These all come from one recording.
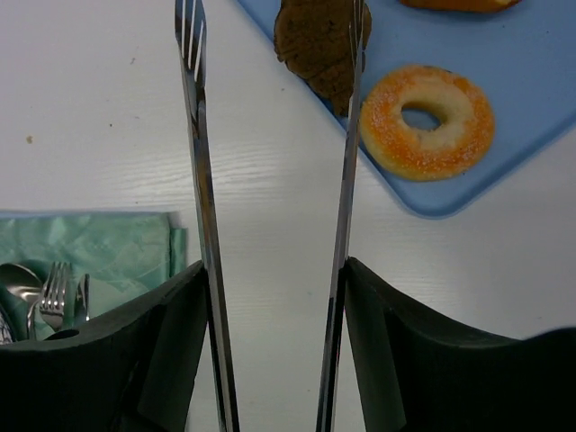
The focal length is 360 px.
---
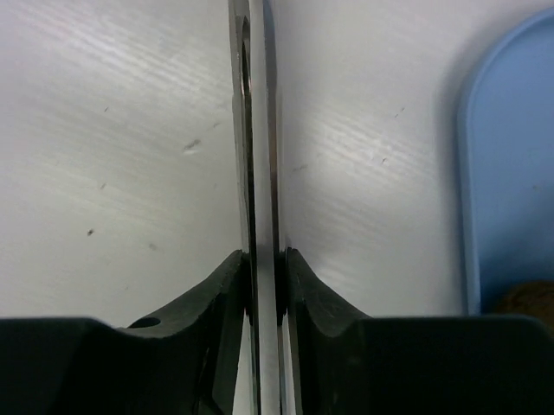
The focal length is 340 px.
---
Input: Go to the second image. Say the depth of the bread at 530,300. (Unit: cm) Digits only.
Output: 14.6
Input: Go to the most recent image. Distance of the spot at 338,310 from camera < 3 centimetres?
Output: No
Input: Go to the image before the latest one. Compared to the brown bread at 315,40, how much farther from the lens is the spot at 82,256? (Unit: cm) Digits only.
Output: 10.6
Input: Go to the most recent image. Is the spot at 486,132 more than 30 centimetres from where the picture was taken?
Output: No
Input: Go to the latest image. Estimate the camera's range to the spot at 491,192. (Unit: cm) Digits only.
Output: 14.5
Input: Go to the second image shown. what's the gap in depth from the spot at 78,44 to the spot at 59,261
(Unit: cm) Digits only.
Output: 2.8
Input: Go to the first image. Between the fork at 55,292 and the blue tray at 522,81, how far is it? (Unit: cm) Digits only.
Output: 46.0
